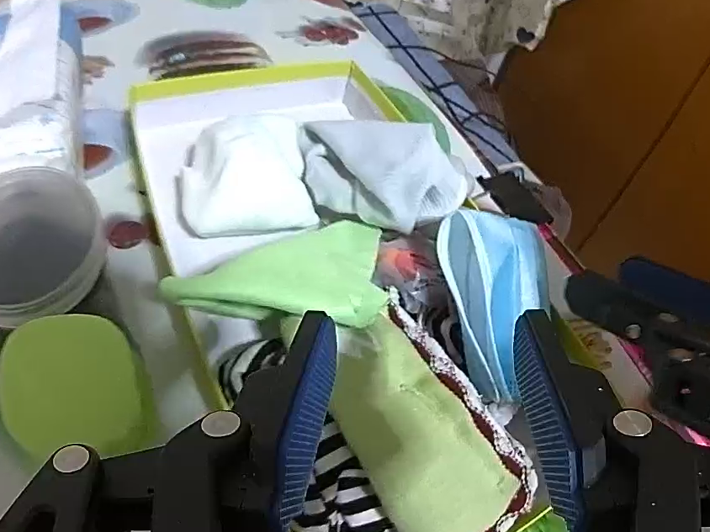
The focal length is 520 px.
(1) Suppose the photo fades out column by column, beginning on the left. Is the blue pleated face mask located at <490, 258> gone before the middle of the picture?
Solution: No
(2) If the hand sits mid-frame, which side of it, right or left, has less room to spare because of the blue pleated face mask located at <490, 258>?
Solution: Right
